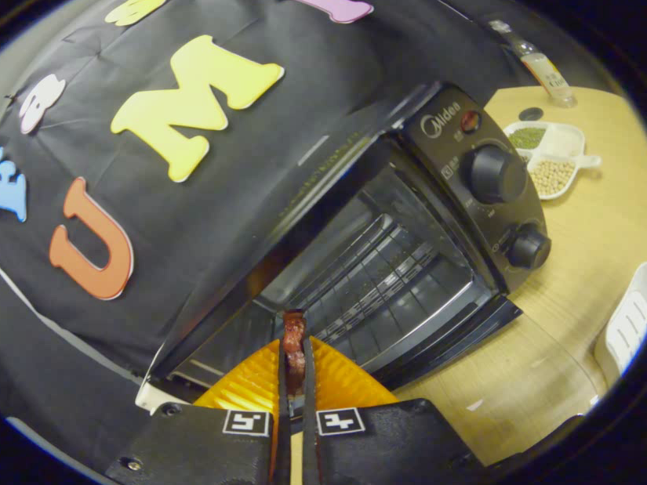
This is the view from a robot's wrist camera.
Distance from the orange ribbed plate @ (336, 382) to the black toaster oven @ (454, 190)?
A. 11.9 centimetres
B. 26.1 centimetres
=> A.
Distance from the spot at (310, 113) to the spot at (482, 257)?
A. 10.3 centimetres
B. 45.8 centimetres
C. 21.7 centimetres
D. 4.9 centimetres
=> B.
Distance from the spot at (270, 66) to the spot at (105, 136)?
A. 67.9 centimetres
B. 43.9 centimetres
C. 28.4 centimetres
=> B.
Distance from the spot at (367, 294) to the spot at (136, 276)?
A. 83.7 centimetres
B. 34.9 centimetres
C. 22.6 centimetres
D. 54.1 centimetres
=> D.
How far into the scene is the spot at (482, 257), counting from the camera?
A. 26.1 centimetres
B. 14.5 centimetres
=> B.
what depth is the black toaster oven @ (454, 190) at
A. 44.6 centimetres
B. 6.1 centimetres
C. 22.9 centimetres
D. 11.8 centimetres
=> D.
